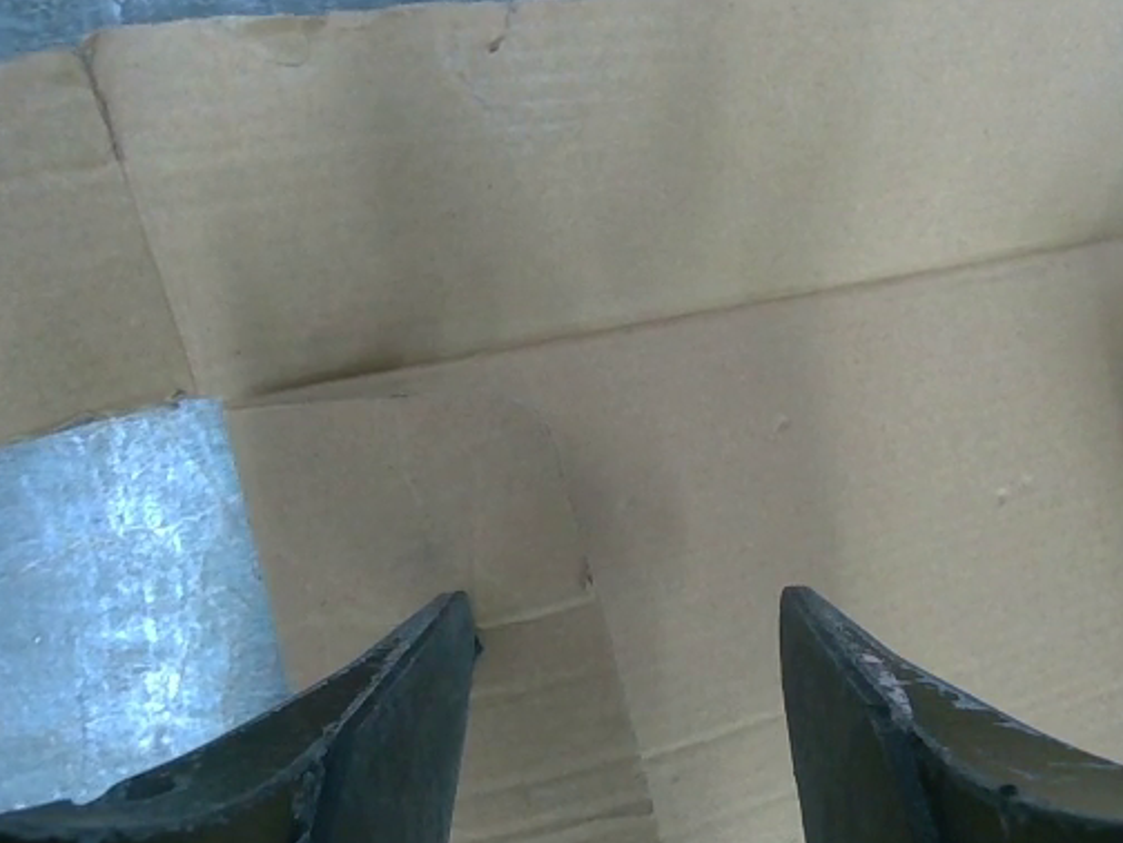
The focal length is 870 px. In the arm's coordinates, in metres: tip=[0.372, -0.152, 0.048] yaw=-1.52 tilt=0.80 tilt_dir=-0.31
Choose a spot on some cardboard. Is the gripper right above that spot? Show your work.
Cardboard: at (899, 230)
Spot straight below the gripper: (568, 572)
Gap right in the image ~ 0.076 m
Gap up in the image ~ 0.070 m
Image right, in the arm's axes = (cos(yaw), sin(yaw)) = (cos(-1.52), sin(-1.52)) = (0.051, -0.999)
Image up, in the arm's axes = (-sin(yaw), cos(yaw)) = (0.999, 0.051)
Move = gap right * image right + gap up * image up = 0.076 * (0.051, -0.999) + 0.070 * (0.999, 0.051) = (0.074, -0.072) m
Target = tip + move = (0.372, -0.152) + (0.074, -0.072) = (0.446, -0.224) m
Distance to move = sqrt(0.074**2 + (-0.072)**2) = 0.103 m
Lined up (within 0.02 m)? 0.103 >= 0.02, so no
